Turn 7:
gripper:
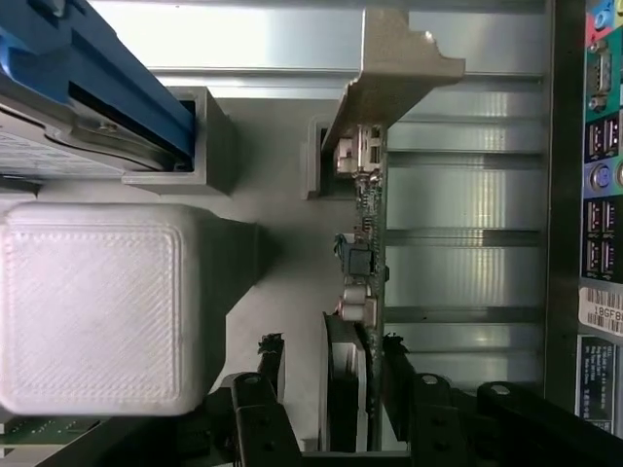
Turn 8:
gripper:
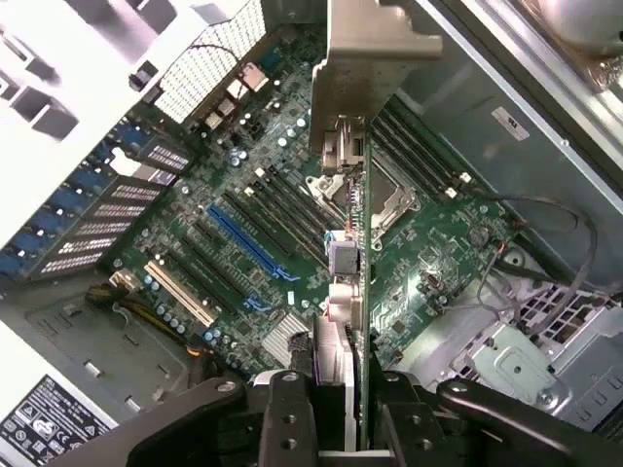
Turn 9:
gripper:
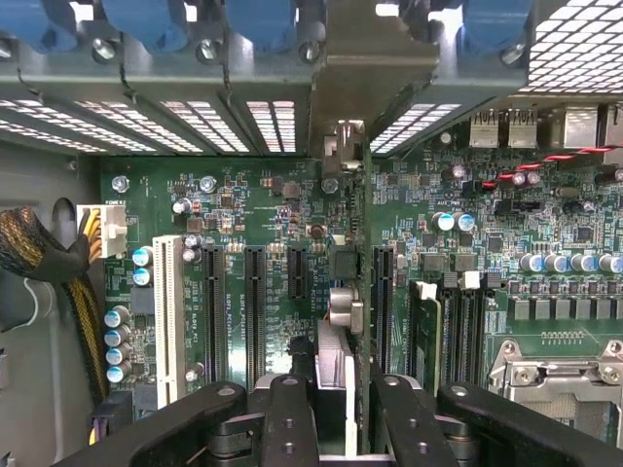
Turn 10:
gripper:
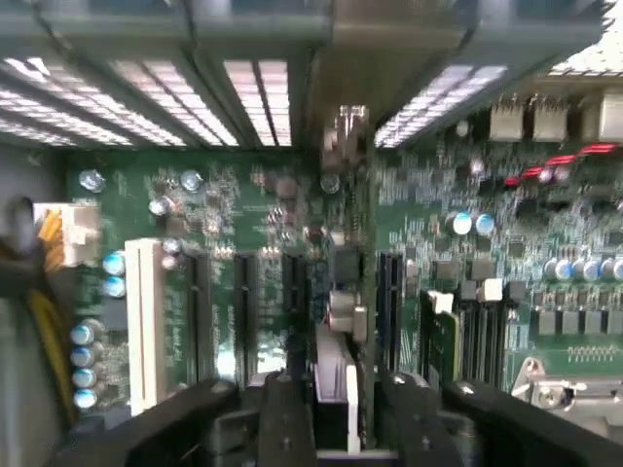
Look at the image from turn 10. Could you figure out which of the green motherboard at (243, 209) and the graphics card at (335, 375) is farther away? The green motherboard.
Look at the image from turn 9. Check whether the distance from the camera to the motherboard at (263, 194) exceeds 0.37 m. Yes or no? No.
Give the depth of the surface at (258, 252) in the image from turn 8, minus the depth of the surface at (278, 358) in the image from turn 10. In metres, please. 0.210 m.
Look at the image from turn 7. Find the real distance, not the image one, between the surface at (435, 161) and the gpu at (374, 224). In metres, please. 0.096 m.
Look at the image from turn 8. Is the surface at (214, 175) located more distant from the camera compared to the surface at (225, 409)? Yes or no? Yes.
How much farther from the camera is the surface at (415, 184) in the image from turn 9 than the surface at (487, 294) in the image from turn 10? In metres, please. 0.036 m.
